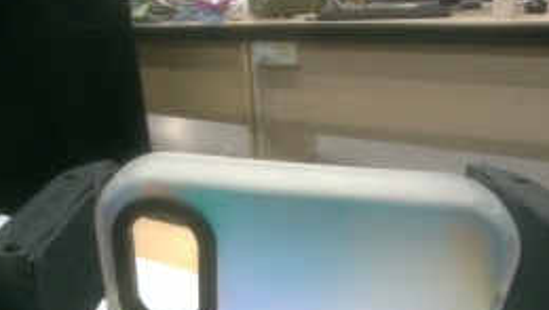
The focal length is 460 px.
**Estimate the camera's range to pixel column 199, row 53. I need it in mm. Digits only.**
1825

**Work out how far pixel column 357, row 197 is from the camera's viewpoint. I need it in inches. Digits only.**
3.0

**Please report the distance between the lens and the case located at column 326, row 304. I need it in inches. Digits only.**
3.3

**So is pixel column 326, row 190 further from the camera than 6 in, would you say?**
No.

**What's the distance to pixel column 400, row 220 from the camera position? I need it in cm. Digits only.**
7.6

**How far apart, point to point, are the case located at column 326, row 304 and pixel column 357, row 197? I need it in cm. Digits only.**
2.2

